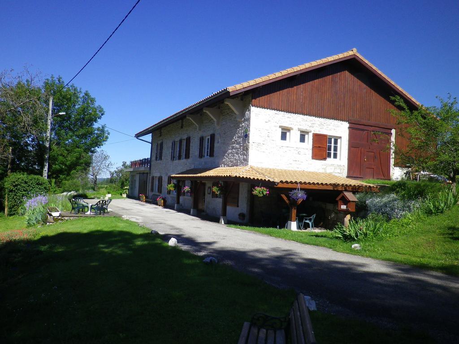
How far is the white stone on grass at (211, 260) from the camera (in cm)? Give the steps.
Endpoints: (202, 261), (217, 261)
Physical span ≈ 28.1 cm
Apparent span = 217 − 202 = 15 px
Focal length ≈ 350 px
Depth = focal length × physical span ÷ apparent span = 350 × 28.1 ÷ 15 = 655.7 cm
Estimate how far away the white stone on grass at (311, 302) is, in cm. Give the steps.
Endpoints: (308, 295), (313, 311)
Physical span ≈ 19.9 cm
Apparent span = √((313 − 308)² + (311 − 295)²) = 17 px
Depth = focal length × physical span ÷ apparent span = 350 × 19.9 ÷ 17 = 409.7 cm
